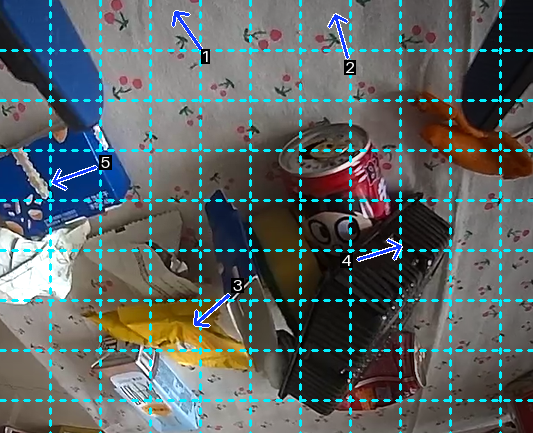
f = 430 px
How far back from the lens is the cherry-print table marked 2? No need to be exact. Approximately 0.20 m.
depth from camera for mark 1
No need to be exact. Approximately 0.20 m.
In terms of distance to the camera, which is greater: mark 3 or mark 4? Mark 3.
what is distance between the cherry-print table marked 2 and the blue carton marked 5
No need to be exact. Approximately 0.18 m.
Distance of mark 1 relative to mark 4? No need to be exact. Approximately 0.17 m.
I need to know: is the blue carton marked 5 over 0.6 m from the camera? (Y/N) N.
